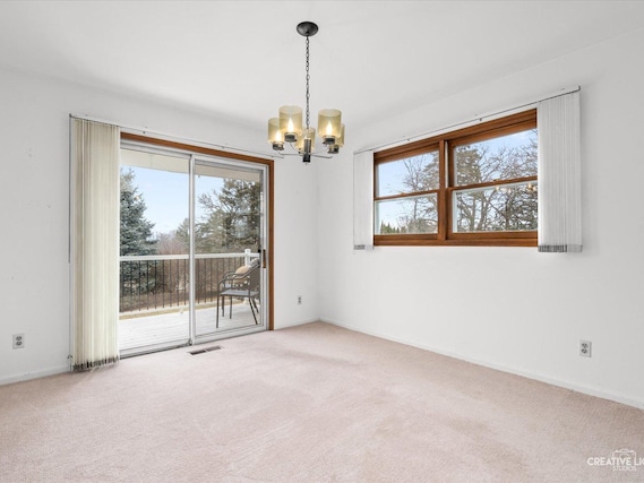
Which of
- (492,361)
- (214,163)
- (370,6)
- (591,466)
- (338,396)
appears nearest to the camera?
(591,466)

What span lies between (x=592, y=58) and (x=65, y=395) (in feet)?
15.5

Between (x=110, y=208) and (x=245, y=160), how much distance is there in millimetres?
1714

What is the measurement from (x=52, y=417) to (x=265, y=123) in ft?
11.4

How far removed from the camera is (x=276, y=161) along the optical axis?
4.67m

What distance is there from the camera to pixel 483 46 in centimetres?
268

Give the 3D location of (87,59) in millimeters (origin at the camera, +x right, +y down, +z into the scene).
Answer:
(-1871, -1454, 2714)

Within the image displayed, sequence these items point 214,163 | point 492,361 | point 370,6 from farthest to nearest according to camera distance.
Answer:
1. point 214,163
2. point 492,361
3. point 370,6

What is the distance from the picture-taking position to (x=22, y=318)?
286cm

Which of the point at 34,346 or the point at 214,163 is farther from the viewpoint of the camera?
the point at 214,163

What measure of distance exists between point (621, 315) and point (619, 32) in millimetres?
2012

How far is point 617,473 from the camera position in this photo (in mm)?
1793

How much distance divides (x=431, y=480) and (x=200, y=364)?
2.31m

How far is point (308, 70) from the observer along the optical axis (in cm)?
295

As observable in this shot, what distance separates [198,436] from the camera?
2063mm

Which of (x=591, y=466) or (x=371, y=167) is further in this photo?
(x=371, y=167)

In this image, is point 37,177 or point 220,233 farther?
point 220,233

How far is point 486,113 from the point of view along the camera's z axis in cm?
327

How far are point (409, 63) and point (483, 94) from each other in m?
0.90

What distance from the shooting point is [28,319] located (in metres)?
2.89

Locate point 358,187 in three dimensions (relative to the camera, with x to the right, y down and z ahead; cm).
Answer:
(45, -69, 440)

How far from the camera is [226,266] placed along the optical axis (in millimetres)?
4339

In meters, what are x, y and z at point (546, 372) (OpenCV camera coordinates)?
(1.84, 1.08, 2.93)
